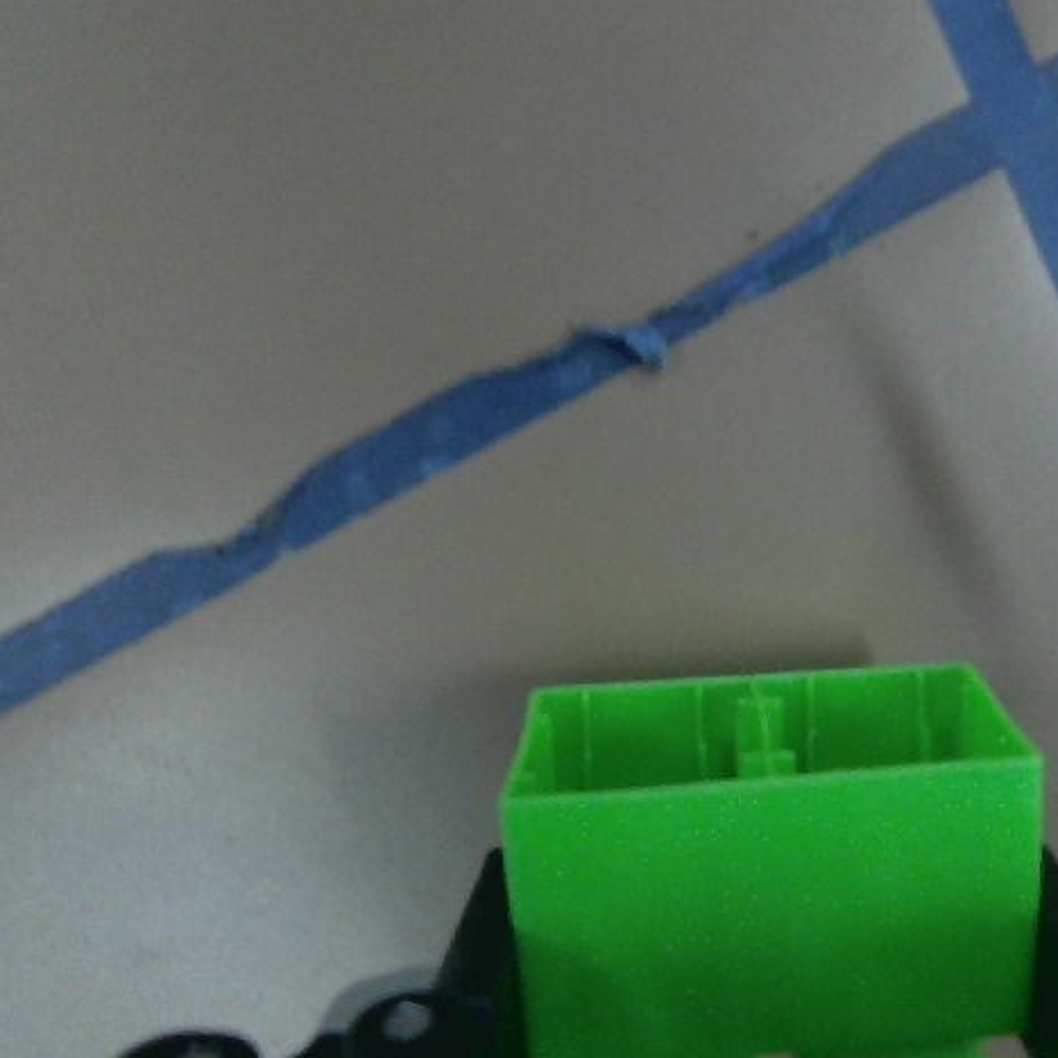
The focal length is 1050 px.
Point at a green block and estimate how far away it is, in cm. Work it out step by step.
Pixel: (787, 864)
Endpoints: (506, 860), (1038, 860)
Size in pixels = 1038 - 506 = 532 px
Real size: about 6.1 cm
Distance from the camera = focal length * real size / size in pixels = 1050 * 6.1 / 532 = 12.0 cm
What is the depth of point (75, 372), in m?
0.148
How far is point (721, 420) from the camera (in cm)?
15.6
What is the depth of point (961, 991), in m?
0.124
